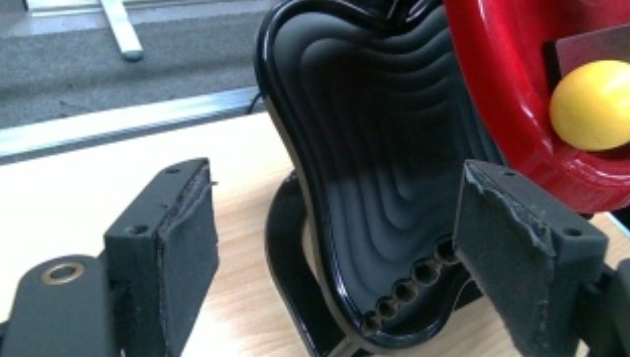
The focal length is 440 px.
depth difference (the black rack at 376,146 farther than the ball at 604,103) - 233mm.
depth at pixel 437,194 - 409mm.
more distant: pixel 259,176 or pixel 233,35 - Pixel 233,35.
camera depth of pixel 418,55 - 425mm.
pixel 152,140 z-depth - 516mm.
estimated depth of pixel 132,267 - 74mm.
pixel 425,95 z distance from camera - 422mm.
